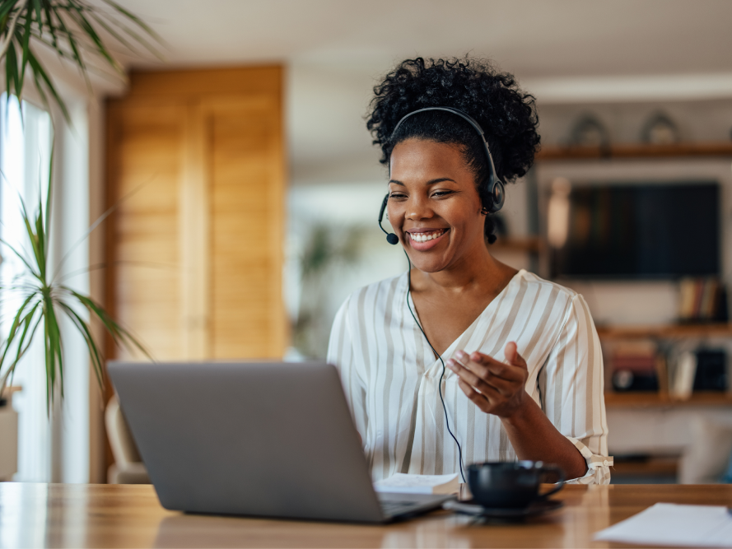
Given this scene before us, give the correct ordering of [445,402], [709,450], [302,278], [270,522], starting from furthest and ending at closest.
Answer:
[302,278] → [709,450] → [445,402] → [270,522]

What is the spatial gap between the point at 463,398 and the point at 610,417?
418 centimetres

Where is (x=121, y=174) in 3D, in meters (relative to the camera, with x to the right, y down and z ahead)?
(-1.50, -0.62, 4.58)

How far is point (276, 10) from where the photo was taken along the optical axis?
12.4ft

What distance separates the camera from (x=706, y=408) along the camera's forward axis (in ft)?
16.9

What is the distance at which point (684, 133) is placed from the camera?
5.26 metres

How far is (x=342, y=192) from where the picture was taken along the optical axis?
7.80 m

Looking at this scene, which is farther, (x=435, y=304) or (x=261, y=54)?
(x=261, y=54)

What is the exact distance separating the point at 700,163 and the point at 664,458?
2036 millimetres

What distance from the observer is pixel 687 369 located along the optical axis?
4799 millimetres

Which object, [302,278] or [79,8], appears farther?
[302,278]

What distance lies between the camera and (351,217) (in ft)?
25.6

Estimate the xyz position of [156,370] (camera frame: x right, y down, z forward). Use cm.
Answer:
(-25, 11, 87)

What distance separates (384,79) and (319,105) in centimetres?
400

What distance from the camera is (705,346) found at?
509 cm

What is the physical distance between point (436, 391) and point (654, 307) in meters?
4.26

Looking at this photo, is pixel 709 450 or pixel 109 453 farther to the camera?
pixel 109 453

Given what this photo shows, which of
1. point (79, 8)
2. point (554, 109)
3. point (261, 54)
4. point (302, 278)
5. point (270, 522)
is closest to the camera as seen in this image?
point (270, 522)

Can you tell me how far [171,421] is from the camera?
889mm

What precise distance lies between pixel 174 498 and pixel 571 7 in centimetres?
350

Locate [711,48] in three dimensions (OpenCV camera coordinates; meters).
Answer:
(2.03, -1.33, 4.35)

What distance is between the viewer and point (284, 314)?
4399 millimetres

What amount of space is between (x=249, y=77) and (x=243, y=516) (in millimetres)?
3931
